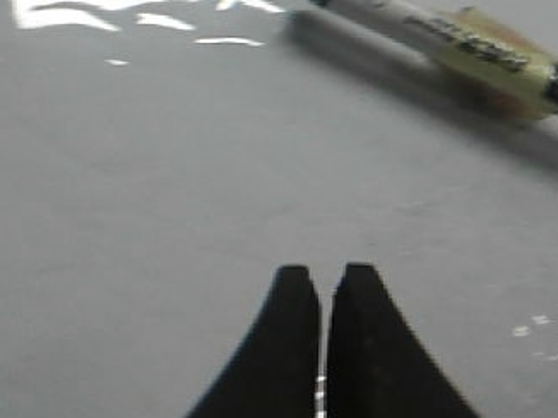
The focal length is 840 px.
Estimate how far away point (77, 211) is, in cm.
23.1
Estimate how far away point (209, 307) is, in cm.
23.0
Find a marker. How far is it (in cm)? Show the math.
Position in the image: (522, 72)
Edge pixels: (498, 91), (519, 45)
Apparent span = √((519 − 498)² + (91 − 45)²) = 51 px
Physical span ≈ 1.6 cm
Distance = focal length × physical span / apparent span = 840 × 1.6 / 51 = 26.4 cm
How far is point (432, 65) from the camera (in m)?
0.279
